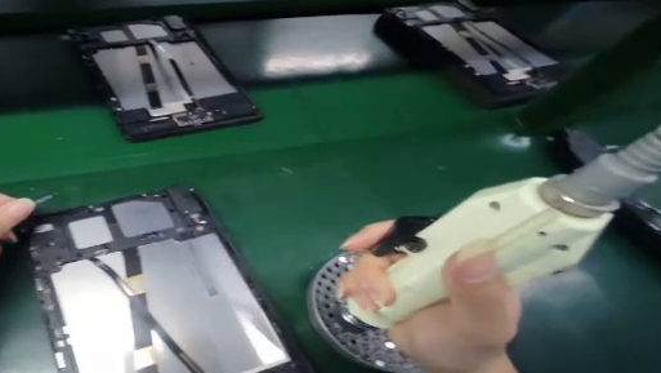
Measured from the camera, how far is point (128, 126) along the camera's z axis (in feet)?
1.233

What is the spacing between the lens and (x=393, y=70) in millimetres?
569

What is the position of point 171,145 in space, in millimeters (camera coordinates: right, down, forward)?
(-155, -55, 383)

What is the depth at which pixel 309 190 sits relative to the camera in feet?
1.325

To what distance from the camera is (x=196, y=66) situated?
0.468m

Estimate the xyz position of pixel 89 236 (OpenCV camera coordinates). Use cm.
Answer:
(-18.5, 5.2, 27.9)

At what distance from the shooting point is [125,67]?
0.423 m

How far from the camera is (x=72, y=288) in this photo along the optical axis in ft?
0.823

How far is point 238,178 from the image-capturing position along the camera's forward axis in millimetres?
386

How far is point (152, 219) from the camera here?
0.308 metres

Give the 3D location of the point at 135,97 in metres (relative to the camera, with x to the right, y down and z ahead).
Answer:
(-0.204, -0.128, 0.399)

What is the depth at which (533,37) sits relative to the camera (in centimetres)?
129.5
